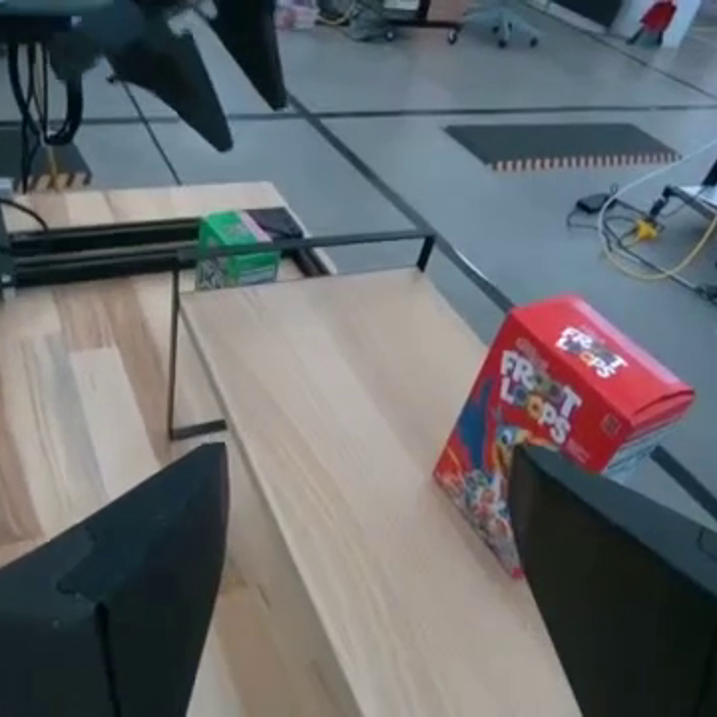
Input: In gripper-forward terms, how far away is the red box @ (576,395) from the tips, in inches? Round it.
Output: Around 6 in
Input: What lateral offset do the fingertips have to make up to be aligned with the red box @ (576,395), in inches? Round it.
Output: 4 in right
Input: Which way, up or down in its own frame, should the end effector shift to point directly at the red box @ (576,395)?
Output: Down
